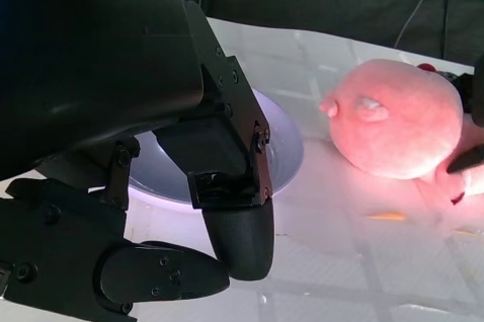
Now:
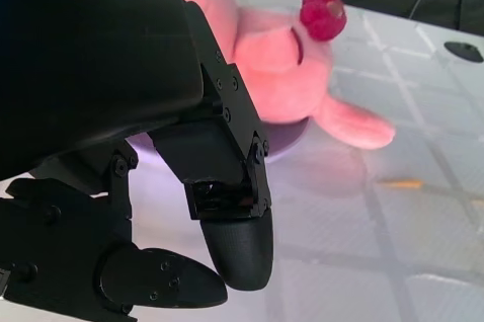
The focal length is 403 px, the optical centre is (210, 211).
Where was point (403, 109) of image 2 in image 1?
hidden
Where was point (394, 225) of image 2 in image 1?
[379, 257]
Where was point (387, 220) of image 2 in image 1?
[373, 252]
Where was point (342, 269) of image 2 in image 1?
[332, 302]
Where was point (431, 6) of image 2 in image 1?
[417, 31]
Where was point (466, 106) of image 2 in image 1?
hidden
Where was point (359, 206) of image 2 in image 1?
[348, 239]
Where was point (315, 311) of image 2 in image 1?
out of view
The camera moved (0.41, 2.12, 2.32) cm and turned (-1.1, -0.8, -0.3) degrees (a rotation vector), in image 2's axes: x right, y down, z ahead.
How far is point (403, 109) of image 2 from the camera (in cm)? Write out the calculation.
Match in image 1: hidden, so can't triangulate
Depth by eye ≈ 42.7 cm
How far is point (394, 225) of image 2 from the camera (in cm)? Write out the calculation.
Match in image 1: (379, 257)
Lens distortion: small
With the camera's turn undone = (379, 257) rotated by (1.1, 0.8, 0.3) degrees = (385, 250)
Shift in y = 250 - 225 = 25 px
Pixels from centre = 250 - 211 = 39 px
Depth = (focal length * move down - pixels from centre * move ahead) / shift = (403 * 2.12 - 39 * 2.32) / 25 = (854.36 - 90.48) / 25 = 763.88 / 25 = 30.6 cm
